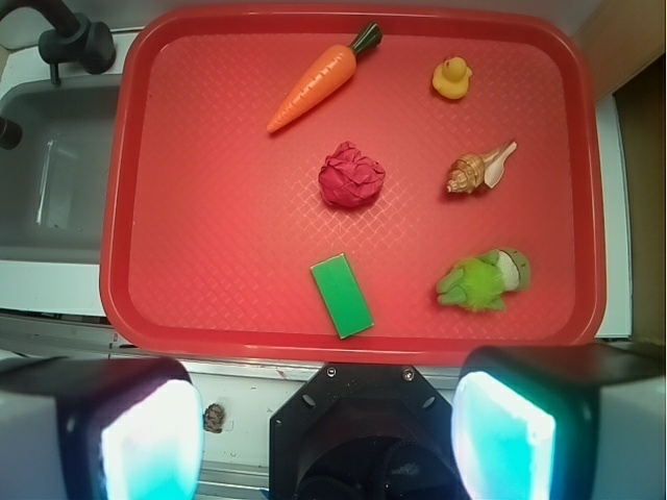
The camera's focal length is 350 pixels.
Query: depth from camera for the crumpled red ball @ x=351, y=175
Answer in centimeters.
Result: ~28.3 centimetres
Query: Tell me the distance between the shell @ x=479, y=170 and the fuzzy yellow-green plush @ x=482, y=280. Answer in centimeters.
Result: ~9.4 centimetres
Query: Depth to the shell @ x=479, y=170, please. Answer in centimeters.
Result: ~28.3 centimetres
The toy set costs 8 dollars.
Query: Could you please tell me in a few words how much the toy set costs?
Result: 8 dollars
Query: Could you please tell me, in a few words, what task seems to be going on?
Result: Picking up small objects
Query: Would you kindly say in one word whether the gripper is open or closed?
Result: Open
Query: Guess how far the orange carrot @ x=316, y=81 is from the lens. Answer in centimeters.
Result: ~30.1 centimetres
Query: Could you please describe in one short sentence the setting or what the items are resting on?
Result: The items are on a tray set beside a sink.
